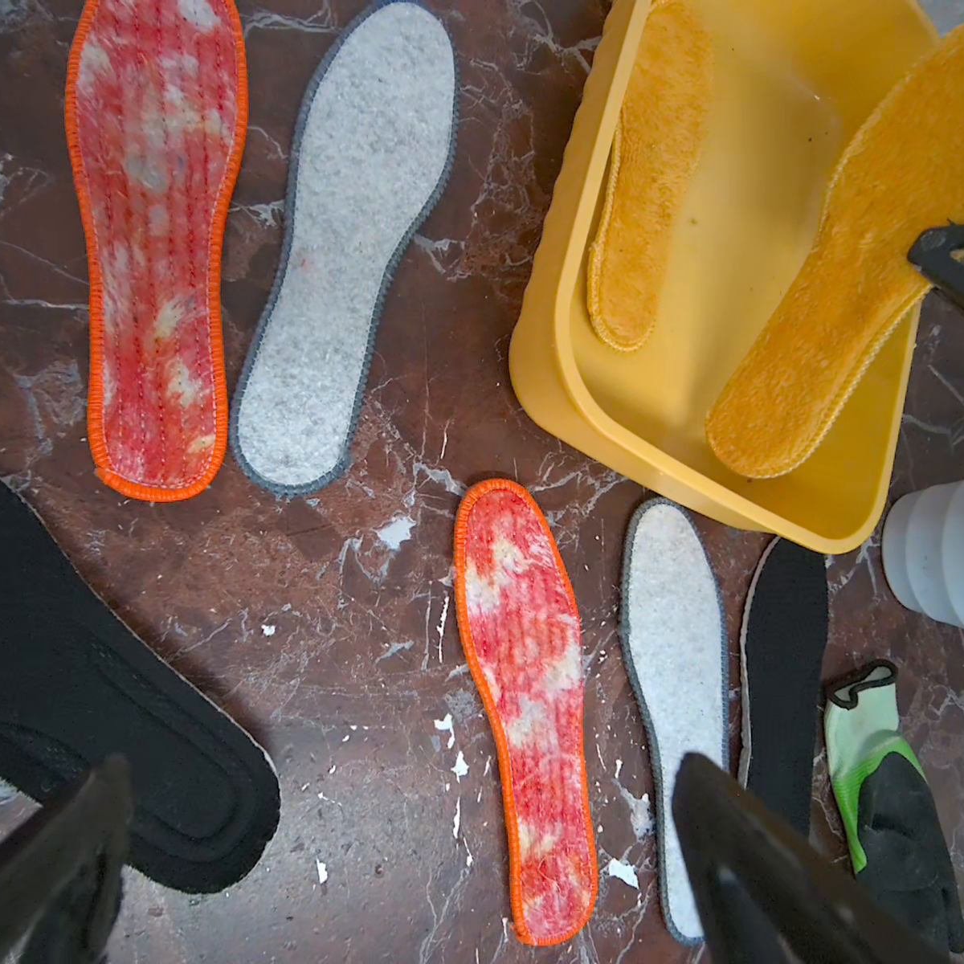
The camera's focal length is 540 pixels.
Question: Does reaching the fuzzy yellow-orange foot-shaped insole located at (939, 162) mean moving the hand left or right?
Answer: right

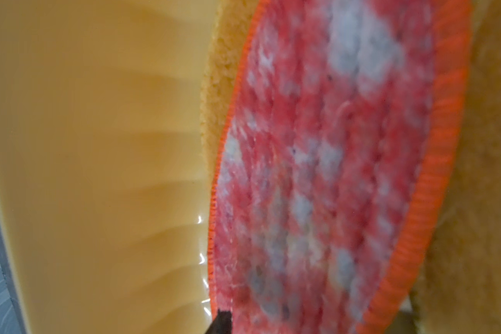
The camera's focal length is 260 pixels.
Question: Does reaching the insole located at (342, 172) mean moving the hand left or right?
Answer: right

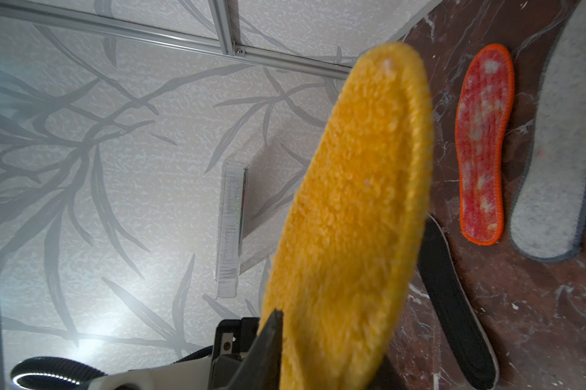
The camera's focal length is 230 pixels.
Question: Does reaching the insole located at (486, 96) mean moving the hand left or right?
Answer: right

